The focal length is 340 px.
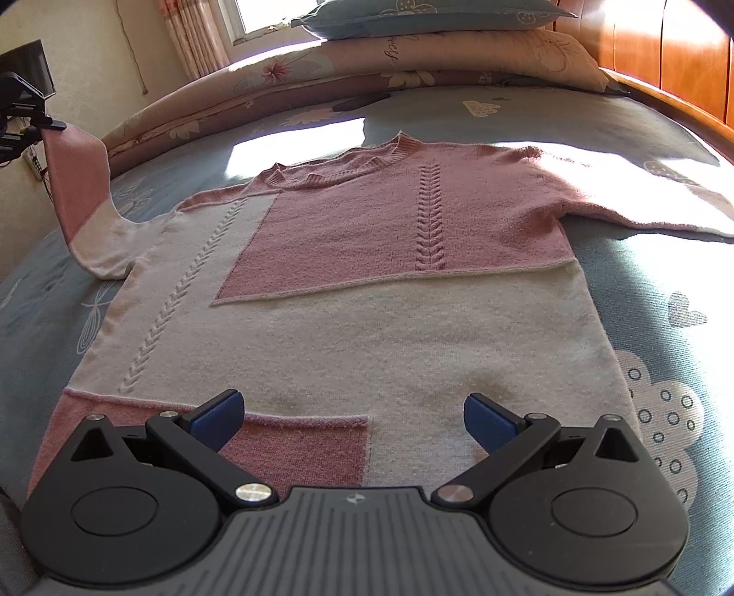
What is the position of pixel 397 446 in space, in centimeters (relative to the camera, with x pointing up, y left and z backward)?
(-6.4, -2.0, -15.6)

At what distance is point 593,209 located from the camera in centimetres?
23.3

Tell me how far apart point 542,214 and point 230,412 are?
262 millimetres

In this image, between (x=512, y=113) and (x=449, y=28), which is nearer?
(x=512, y=113)

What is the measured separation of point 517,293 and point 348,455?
143 millimetres

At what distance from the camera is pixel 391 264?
0.25 metres

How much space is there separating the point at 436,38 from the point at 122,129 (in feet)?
3.74

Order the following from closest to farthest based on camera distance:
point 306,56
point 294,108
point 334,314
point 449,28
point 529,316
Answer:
point 529,316
point 334,314
point 449,28
point 306,56
point 294,108

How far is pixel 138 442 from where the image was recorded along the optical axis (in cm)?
7.4

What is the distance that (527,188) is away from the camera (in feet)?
0.91

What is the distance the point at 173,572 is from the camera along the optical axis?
0.03m

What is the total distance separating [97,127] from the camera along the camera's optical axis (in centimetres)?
150.6

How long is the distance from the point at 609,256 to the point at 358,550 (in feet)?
0.88

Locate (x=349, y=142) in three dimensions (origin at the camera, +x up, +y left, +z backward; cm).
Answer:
(26.7, 0.9, -48.5)

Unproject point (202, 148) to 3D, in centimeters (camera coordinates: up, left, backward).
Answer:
(45.2, 41.6, -78.2)

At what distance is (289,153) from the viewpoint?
0.52 m

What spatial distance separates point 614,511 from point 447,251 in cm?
21.9

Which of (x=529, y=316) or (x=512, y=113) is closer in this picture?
(x=529, y=316)

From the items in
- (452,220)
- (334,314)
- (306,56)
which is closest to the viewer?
(334,314)

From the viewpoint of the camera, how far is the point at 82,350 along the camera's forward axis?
284 mm

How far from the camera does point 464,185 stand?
305mm

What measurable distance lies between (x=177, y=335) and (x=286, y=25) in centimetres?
263.8

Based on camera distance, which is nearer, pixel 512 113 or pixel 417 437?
pixel 417 437
